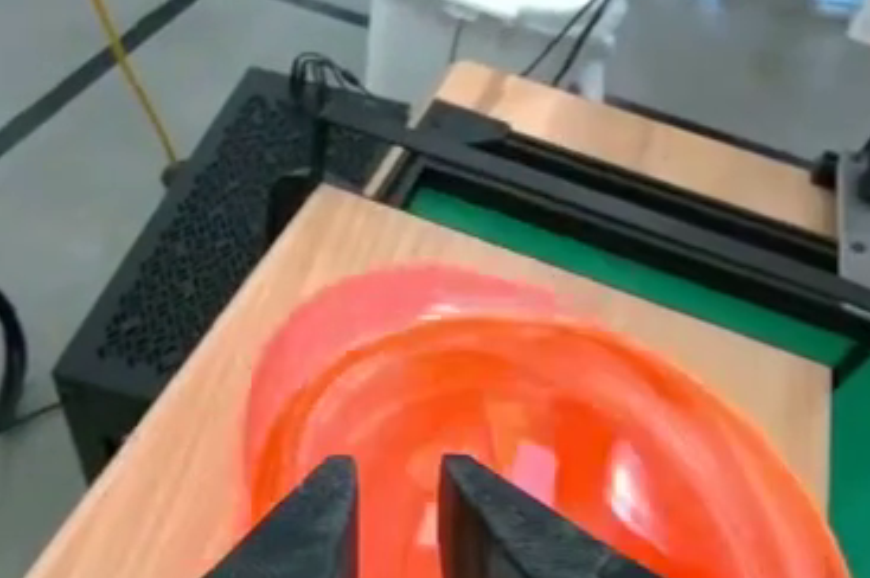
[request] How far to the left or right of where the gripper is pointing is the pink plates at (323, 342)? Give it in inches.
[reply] left: 0.5 inches
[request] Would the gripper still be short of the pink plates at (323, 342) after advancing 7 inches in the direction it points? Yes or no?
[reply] no
